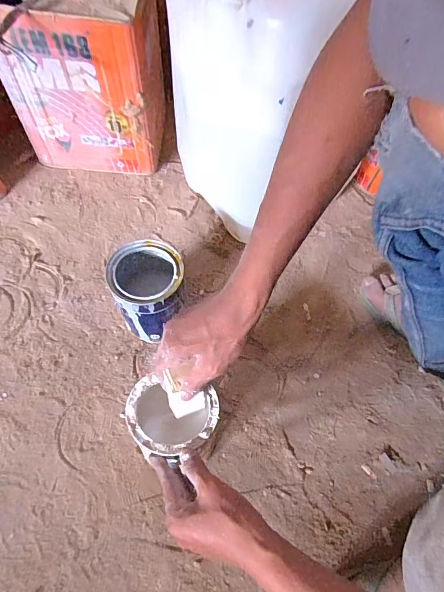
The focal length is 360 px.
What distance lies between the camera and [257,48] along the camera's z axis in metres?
0.450

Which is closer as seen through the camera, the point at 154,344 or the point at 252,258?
the point at 252,258

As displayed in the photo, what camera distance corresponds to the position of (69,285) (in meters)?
0.669

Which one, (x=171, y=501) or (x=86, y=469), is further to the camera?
(x=86, y=469)

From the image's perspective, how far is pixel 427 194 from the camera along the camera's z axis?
11.16 inches

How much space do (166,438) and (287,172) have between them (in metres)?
0.336

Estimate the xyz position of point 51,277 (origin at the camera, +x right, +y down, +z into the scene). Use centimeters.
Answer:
(-30.3, -2.4, 67.8)

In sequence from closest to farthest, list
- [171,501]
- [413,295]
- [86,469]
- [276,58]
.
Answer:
[171,501]
[413,295]
[276,58]
[86,469]

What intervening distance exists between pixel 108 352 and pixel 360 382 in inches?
16.46

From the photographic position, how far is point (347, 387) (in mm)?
573

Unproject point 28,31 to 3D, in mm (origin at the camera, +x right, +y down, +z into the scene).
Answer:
(-277, -371, 611)

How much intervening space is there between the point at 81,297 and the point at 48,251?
0.395ft

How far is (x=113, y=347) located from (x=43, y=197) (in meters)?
0.361

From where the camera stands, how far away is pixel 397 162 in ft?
0.964

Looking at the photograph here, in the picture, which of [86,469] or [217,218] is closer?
[86,469]

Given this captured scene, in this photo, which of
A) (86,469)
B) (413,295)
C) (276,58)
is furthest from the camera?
(86,469)

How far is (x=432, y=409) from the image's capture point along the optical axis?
1.796 ft

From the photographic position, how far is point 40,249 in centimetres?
70.8

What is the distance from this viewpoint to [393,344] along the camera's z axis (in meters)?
0.622

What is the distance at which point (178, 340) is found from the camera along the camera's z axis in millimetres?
360

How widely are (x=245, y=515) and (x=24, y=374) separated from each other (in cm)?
43.6

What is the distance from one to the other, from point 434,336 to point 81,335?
527 millimetres

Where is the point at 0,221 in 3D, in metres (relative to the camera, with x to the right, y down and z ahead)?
(-0.416, -0.129, 0.734)
